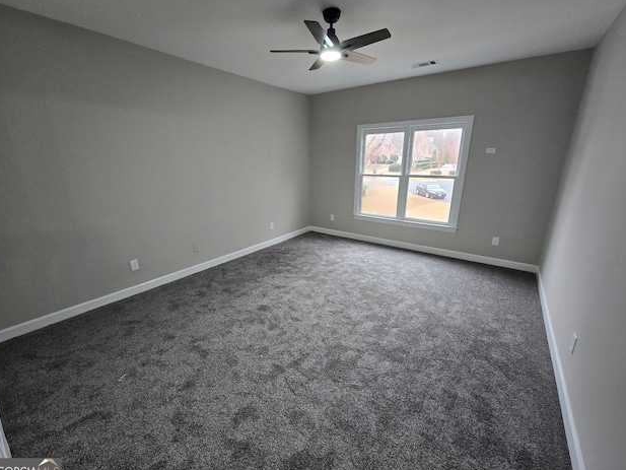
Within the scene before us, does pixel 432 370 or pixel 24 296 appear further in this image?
pixel 24 296

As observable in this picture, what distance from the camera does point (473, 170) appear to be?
3.75 metres

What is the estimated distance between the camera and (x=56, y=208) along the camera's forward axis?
2423 mm

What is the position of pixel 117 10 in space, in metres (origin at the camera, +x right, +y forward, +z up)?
(-1.52, 2.10, 1.74)

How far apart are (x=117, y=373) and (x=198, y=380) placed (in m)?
0.62

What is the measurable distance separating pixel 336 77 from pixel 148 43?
2313mm

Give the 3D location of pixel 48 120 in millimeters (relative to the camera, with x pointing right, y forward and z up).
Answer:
(-2254, 2294, 975)

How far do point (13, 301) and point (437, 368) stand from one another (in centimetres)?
354

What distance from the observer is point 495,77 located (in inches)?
133

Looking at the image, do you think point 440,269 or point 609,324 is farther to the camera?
point 440,269

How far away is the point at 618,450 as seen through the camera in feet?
3.26

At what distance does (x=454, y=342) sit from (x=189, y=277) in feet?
10.2

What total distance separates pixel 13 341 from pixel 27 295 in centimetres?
38

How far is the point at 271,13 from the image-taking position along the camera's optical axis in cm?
215

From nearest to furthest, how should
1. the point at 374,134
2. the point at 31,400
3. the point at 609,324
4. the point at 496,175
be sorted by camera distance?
1. the point at 609,324
2. the point at 31,400
3. the point at 496,175
4. the point at 374,134

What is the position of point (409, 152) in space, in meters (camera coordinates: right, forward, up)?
(1.53, 4.26, 1.30)

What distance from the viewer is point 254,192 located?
4301 millimetres

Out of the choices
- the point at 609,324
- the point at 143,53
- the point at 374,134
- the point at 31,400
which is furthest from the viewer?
the point at 374,134

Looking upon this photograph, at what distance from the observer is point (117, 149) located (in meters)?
2.73

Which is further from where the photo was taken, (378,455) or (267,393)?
(267,393)

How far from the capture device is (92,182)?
8.54ft

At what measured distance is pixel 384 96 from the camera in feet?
13.9

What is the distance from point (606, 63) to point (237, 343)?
3.84m
